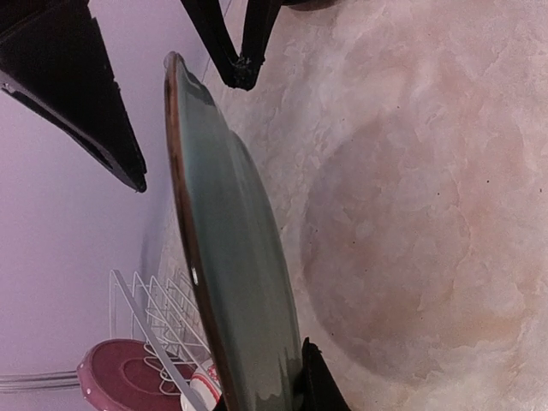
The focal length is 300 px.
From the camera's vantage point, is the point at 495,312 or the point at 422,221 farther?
the point at 422,221

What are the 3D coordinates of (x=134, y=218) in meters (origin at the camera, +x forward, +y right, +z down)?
(0.528, -0.262, 0.024)

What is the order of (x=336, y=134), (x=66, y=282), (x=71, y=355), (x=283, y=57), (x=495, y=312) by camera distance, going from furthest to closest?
(x=71, y=355) > (x=66, y=282) > (x=283, y=57) > (x=336, y=134) > (x=495, y=312)

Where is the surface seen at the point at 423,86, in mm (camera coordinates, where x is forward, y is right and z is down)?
(201, 114, -92)

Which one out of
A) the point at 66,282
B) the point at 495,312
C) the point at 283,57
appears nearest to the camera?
the point at 495,312

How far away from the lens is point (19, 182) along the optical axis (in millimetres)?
362

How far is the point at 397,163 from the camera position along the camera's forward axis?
8.56 inches

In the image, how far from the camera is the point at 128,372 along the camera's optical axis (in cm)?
32.9

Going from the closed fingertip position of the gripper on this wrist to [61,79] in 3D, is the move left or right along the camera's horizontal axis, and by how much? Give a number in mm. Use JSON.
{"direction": "left", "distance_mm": 46}

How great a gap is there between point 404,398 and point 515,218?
15.9cm

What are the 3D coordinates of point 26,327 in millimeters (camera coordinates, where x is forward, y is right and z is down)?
(427, -498, 243)

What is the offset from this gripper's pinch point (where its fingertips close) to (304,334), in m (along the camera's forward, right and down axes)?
(0.181, 0.028, 0.074)

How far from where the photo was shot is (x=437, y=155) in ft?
0.634

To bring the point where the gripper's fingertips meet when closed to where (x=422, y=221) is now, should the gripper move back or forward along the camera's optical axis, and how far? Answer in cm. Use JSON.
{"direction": "forward", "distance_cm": 10.6}

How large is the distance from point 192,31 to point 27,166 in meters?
0.358

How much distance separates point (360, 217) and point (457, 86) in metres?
0.130

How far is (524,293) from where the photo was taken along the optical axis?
140mm

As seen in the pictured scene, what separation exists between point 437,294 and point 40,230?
56.4 centimetres

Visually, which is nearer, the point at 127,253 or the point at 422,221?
the point at 422,221

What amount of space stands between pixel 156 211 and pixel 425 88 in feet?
1.642

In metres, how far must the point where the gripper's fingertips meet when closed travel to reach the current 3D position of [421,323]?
0.148

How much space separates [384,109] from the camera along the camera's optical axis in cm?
22.8

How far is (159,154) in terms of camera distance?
1.687 ft

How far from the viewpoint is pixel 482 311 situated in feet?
0.525

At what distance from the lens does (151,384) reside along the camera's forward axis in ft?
1.079

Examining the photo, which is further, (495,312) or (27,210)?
(27,210)

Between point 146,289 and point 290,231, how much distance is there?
0.433 metres
